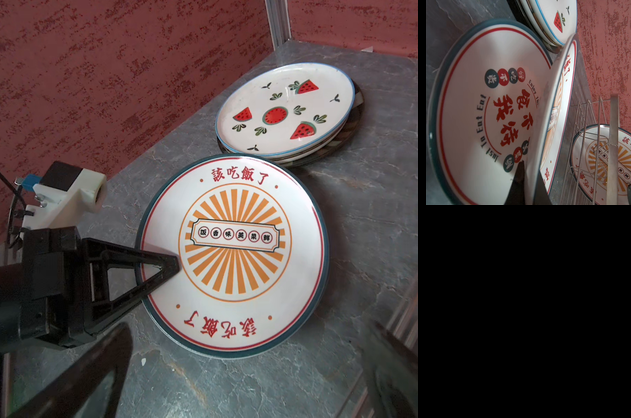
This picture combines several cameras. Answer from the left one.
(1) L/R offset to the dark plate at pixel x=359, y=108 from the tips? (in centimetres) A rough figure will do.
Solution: right 16 cm
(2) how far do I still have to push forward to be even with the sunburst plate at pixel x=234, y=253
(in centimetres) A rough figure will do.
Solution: 13 cm
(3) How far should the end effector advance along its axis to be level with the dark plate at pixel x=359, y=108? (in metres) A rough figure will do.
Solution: 0.28 m
